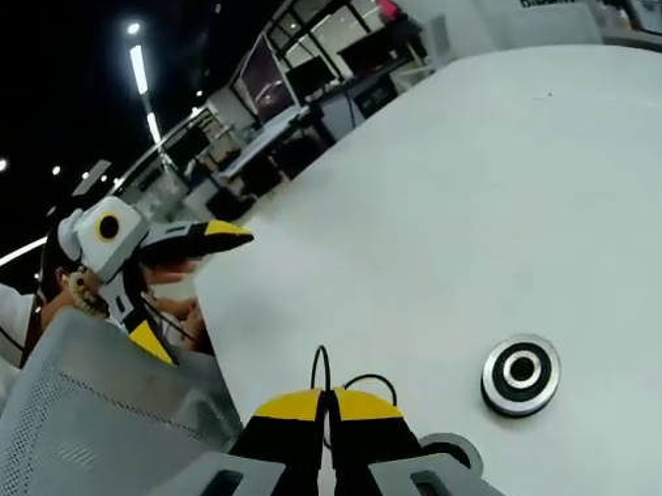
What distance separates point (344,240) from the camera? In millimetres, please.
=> Approximately 309 millimetres.
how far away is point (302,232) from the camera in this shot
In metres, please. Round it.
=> Roughly 0.38 metres.
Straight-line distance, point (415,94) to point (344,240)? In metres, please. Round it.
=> About 0.58 metres apart.
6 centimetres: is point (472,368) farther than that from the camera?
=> yes
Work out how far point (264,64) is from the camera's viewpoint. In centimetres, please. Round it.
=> Maybe 61 centimetres.
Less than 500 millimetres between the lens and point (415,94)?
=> no
